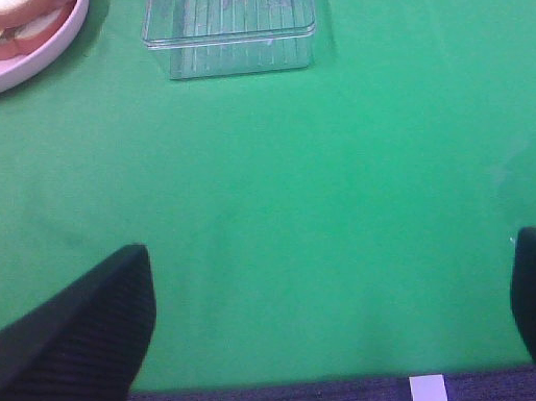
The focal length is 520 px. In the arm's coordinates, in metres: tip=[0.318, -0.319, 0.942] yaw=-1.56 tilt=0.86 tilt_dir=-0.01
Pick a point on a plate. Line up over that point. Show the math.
Plate: at (11, 72)
Going straight down, the gripper lands at: (306, 364)
Error right in the picture ≈ -0.226 m
Error up in the picture ≈ 0.208 m
Picture right, in the arm's axes = (cos(yaw), sin(yaw)) = (cos(-1.56), sin(-1.56)) = (0.011, -1.000)
Picture up, in the arm's axes = (-sin(yaw), cos(yaw)) = (1.000, 0.011)
Move = error right · picture right + error up · picture up = -0.226 · (0.011, -1.000) + 0.208 · (1.000, 0.011) = (0.206, 0.228) m
Target = tip + move = (0.318, -0.319) + (0.206, 0.228) = (0.524, -0.091) m
Length of the move = √(0.206² + 0.228²) = 0.307 m
Lined up already (within 0.02 m)? 0.307 ≥ 0.02, so no
